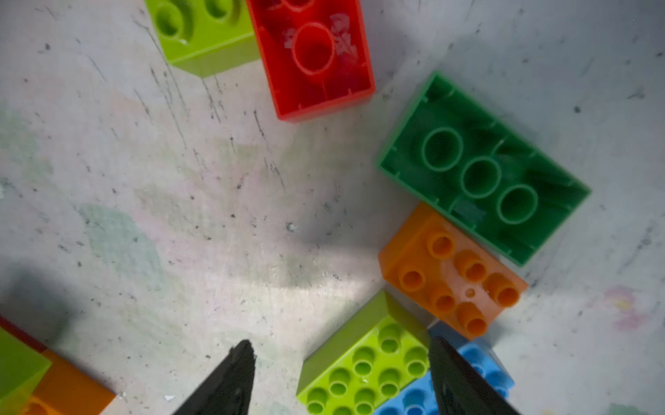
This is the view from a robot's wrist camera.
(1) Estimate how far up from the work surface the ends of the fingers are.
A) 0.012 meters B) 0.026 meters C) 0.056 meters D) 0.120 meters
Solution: B) 0.026 meters
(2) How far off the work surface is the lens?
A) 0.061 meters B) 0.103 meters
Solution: B) 0.103 meters
